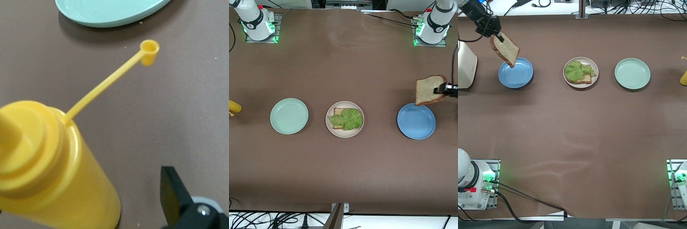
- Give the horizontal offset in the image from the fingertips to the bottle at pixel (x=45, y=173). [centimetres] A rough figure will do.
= 1 to the left
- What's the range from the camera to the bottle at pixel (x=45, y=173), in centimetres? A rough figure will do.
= 9
